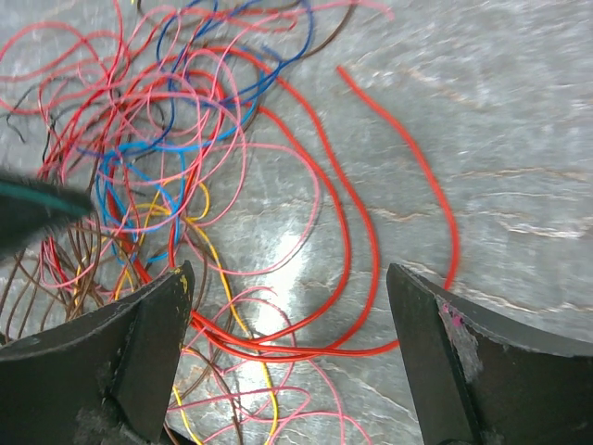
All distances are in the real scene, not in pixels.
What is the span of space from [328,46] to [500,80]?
107mm

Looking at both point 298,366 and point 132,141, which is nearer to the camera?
point 298,366

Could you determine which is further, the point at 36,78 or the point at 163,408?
the point at 36,78

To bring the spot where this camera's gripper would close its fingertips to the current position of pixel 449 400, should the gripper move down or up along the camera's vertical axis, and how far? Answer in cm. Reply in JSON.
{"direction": "down", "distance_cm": 2.5}

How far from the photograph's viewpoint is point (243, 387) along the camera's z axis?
214 mm

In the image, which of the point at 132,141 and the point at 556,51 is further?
the point at 132,141

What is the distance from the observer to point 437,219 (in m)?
0.20

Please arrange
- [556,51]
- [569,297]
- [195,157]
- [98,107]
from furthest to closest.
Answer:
[98,107] → [195,157] → [556,51] → [569,297]

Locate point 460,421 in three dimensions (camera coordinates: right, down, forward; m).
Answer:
(0.040, 0.047, 0.086)

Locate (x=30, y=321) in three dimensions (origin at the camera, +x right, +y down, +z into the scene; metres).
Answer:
(-0.201, 0.074, 0.272)

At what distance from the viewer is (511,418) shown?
2.61 inches

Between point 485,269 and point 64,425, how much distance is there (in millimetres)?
188

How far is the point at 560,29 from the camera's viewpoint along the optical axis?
19.8 cm

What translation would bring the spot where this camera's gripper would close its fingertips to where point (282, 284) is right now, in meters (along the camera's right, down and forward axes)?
(-0.006, 0.016, 0.070)

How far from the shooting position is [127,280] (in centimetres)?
25.0

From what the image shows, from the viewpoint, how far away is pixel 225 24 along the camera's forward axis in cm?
26.4

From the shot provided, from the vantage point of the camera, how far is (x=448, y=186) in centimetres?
20.1

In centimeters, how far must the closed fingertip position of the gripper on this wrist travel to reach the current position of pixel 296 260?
7.0

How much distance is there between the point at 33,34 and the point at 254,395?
0.36 meters

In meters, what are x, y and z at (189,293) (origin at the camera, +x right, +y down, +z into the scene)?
(-0.042, 0.028, 0.144)

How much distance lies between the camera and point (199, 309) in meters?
0.23

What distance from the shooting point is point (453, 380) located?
8.9cm

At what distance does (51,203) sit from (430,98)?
20.6 centimetres

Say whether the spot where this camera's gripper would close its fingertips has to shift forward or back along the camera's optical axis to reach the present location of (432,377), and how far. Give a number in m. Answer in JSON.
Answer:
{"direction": "back", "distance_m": 0.045}

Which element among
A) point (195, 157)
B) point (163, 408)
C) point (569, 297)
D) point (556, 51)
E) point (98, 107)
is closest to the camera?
point (163, 408)

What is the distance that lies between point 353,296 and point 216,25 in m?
0.22

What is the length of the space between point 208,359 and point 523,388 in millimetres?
194
